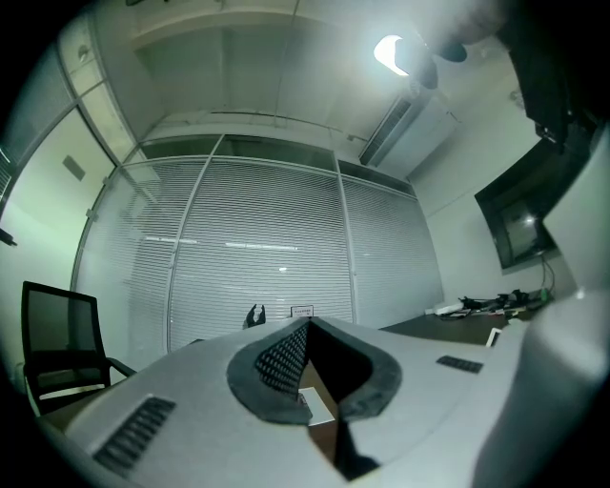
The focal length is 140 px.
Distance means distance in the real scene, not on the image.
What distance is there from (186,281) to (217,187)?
2.521 ft

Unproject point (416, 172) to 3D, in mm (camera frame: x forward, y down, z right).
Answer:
(1747, -1112, 1665)

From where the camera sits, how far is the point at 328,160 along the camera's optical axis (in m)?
1.507

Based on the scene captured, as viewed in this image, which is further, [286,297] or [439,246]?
[439,246]

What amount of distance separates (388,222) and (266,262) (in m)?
1.261

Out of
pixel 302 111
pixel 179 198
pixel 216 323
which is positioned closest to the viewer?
pixel 216 323

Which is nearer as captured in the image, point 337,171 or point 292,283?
point 292,283

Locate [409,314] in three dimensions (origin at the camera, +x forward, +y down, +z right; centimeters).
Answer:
(109.4, 64.2, 93.9)

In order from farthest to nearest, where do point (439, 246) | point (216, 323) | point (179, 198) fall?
point (439, 246) → point (179, 198) → point (216, 323)

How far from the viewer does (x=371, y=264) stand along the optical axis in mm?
1162

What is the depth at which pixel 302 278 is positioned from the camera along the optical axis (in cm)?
97.9

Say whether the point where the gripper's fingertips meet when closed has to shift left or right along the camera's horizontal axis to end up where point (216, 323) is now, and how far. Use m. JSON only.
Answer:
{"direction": "left", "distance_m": 0.565}

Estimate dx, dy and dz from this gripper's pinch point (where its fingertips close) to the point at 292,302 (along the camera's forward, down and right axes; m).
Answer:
(0.796, 0.328, -0.110)

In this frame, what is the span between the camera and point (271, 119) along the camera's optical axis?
1.537 metres

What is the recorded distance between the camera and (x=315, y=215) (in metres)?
1.181

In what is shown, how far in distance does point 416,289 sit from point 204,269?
1.833 m

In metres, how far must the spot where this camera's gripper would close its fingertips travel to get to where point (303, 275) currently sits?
0.894

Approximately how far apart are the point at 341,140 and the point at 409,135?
0.868m

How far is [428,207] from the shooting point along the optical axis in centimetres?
158.0

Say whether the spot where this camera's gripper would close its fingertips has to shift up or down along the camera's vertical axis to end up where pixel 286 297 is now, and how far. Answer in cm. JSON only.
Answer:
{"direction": "down", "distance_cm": 29.5}

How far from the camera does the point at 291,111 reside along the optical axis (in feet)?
5.201

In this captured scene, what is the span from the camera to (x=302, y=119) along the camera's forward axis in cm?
171.3

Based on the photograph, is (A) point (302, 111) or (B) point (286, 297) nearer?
(B) point (286, 297)

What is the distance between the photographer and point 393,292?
112.6 centimetres

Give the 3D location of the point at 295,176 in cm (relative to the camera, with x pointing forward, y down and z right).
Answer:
(127.4, -63.9, -11.0)

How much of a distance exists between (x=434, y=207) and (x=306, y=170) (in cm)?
169.4

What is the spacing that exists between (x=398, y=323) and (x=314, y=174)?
1.577m
